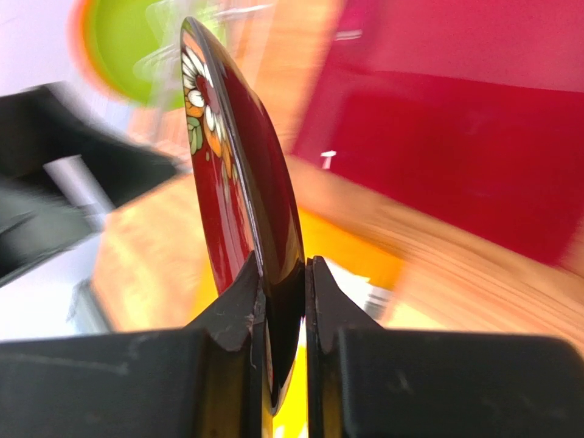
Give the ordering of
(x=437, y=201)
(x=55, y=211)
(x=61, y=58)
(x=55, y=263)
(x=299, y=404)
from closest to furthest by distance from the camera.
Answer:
1. (x=55, y=211)
2. (x=437, y=201)
3. (x=299, y=404)
4. (x=61, y=58)
5. (x=55, y=263)

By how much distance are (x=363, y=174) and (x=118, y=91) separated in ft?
1.027

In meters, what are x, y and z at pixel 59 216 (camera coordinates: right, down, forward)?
(-0.114, -0.001, 0.191)

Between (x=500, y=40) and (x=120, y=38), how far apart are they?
0.390m

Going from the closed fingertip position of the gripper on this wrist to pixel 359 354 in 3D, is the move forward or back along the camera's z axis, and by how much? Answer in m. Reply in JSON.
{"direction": "back", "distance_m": 0.116}

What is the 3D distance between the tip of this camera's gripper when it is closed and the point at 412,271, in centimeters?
15.3

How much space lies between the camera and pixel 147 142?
629 millimetres

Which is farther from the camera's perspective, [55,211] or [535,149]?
[535,149]

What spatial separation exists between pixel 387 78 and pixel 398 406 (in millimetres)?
307

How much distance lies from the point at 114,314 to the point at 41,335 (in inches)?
12.03

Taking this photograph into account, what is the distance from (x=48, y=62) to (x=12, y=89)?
0.237 feet

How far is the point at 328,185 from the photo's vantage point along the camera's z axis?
34.1 cm

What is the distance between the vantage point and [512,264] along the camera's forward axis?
22.9 cm

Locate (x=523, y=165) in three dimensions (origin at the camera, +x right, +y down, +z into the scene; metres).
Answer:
(0.136, -0.032, 0.229)

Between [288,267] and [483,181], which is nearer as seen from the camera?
[288,267]

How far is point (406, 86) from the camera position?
0.291m

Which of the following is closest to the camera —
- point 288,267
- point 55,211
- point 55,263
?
point 288,267

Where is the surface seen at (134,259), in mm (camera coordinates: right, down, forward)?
(-250, 64, 622)

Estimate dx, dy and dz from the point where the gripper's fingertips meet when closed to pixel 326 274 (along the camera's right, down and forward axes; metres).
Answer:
(0.012, 0.001, -0.027)

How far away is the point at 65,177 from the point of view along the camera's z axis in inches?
10.51

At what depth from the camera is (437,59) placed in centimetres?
27.4

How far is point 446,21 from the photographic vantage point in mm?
272

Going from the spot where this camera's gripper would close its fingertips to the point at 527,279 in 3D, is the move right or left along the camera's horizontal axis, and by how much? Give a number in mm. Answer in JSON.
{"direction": "right", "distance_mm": 135}

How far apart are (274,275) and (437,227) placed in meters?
0.189

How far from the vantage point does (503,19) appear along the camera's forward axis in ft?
0.802

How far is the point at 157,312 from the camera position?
0.545 metres

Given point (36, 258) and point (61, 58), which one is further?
point (61, 58)
